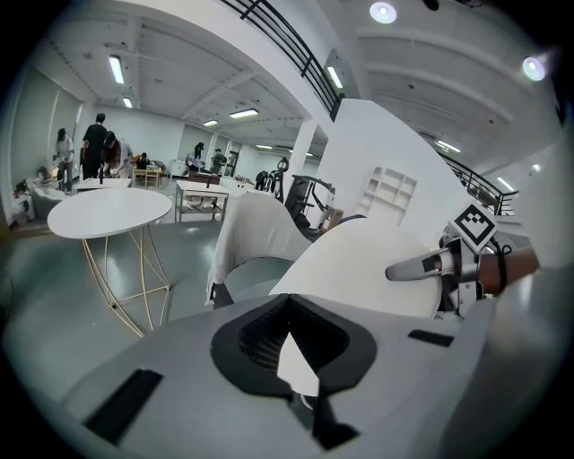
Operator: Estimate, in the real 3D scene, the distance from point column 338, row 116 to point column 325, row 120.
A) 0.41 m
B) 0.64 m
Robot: B
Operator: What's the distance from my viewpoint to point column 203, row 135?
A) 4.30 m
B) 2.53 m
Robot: A
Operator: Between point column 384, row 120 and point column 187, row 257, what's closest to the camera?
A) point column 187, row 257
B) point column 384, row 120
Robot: A
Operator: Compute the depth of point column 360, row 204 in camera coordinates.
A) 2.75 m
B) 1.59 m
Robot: A
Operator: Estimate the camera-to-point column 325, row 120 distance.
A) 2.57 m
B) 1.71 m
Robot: A
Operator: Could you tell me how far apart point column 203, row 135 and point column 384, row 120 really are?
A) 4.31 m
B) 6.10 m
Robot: B
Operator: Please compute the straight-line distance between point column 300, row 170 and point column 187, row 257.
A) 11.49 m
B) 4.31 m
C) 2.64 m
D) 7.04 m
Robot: C
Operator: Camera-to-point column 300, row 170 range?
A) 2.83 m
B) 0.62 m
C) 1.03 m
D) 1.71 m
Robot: A
